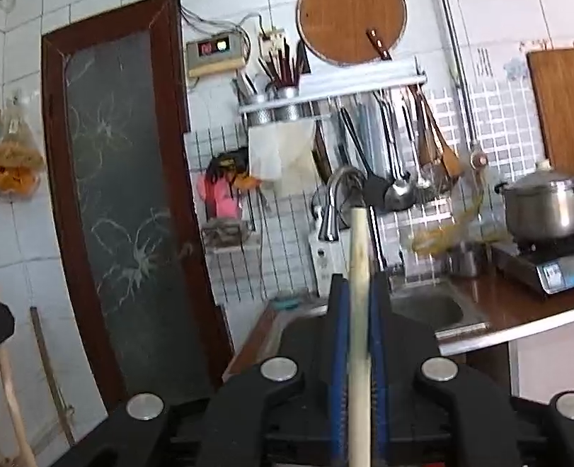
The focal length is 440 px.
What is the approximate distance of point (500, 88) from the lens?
4.229 feet

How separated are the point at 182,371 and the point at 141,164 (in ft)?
2.589

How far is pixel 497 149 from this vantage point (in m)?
1.307

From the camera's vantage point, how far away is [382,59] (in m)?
1.325

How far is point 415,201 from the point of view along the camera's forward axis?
1.281 meters

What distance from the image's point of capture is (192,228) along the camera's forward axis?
1509 millimetres

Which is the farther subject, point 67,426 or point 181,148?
point 67,426

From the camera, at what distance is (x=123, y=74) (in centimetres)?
148.6

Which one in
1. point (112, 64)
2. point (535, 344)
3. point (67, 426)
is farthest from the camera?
point (67, 426)

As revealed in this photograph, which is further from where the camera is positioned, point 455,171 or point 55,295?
point 55,295

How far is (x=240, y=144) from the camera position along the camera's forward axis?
1.424m

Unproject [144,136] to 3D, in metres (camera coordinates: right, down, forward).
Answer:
(-0.524, -0.333, 1.501)

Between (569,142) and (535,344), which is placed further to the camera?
(569,142)

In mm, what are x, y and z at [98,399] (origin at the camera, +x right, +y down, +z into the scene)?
(-837, 735, 1684)

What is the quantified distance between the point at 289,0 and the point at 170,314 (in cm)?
120.7

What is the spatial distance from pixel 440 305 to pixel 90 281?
4.239 ft

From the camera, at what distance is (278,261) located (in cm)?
146.4

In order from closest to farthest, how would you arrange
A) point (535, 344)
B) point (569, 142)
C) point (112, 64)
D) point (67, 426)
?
point (535, 344) < point (569, 142) < point (112, 64) < point (67, 426)

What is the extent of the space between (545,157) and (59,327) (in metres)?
2.007

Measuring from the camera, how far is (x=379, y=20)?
1.308m

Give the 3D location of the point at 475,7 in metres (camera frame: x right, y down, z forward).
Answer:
(0.642, -0.779, 1.265)

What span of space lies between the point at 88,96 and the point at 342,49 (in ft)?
3.240

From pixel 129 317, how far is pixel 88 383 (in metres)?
0.417
